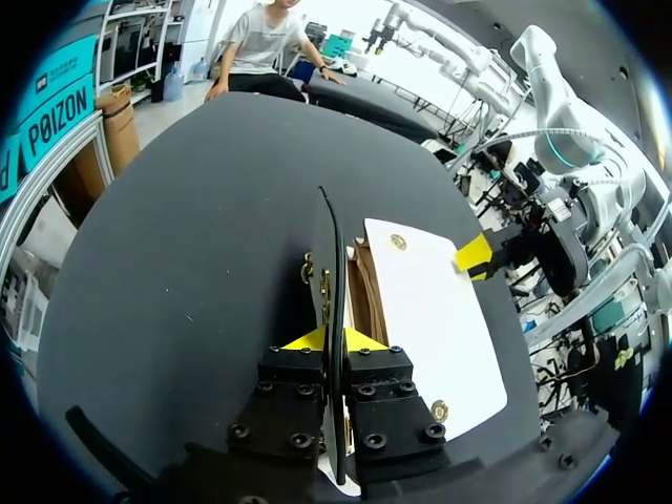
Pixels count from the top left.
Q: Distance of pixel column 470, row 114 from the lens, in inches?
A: 127.2in
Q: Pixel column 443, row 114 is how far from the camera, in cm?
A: 388.4cm
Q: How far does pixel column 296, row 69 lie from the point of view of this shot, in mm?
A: 3135mm
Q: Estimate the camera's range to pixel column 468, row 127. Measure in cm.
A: 342.3cm
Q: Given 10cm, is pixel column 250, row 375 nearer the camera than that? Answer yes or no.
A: no
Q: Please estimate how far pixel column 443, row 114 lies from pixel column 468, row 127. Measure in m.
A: 0.763m
